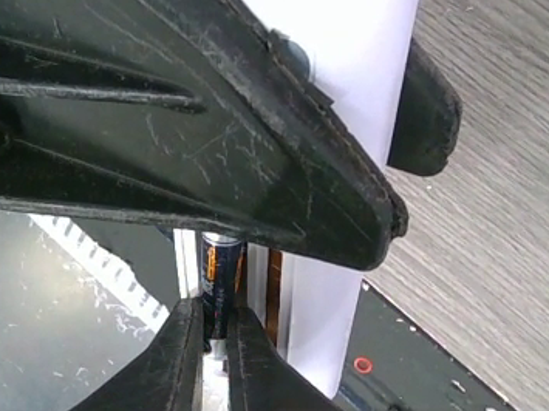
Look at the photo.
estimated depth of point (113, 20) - 8.6 cm
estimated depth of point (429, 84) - 10.6 cm
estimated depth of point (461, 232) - 27.6 cm
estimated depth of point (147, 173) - 10.3 cm
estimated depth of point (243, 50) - 8.2 cm
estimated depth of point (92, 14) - 8.7 cm
